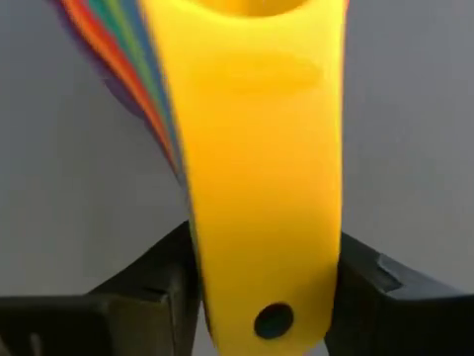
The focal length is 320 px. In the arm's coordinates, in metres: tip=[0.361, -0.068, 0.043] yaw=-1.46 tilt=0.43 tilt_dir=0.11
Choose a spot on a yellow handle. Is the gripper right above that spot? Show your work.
Yellow handle: at (249, 53)
Spot straight below the gripper: (259, 233)
Gap right in the picture ≈ -0.007 m
Gap up in the picture ≈ 0.036 m
Picture right, in the arm's axes = (cos(yaw), sin(yaw)) = (cos(-1.46), sin(-1.46)) = (0.111, -0.994)
Picture up, in the arm's axes = (-sin(yaw), cos(yaw)) = (0.994, 0.111)
Move = gap right * picture right + gap up * picture up = -0.007 * (0.111, -0.994) + 0.036 * (0.994, 0.111) = (0.035, 0.011) m
Target = tip + move = (0.361, -0.068) + (0.035, 0.011) = (0.396, -0.057) m
Length of the move = sqrt(0.035^2 + 0.011^2) = 0.037 m
Lined up (within 0.02 m)? 0.037 >= 0.02, so no
